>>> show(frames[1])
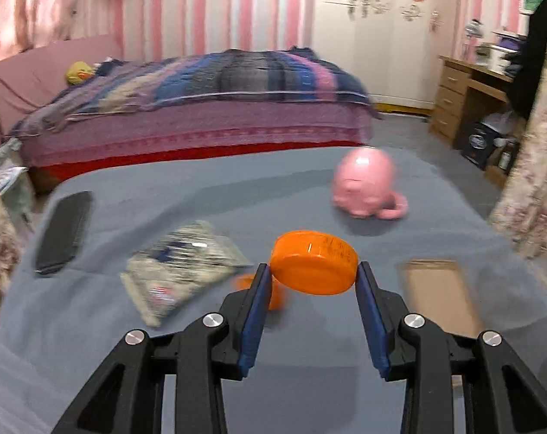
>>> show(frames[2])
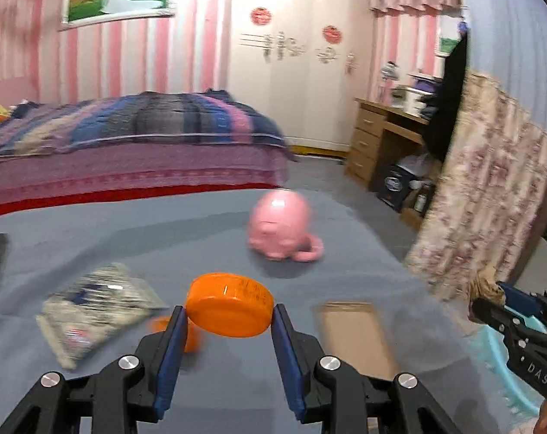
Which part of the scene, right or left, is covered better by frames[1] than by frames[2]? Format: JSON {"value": "left"}
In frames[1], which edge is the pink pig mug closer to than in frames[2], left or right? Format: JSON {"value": "right"}
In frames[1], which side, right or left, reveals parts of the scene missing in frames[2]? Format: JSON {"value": "left"}
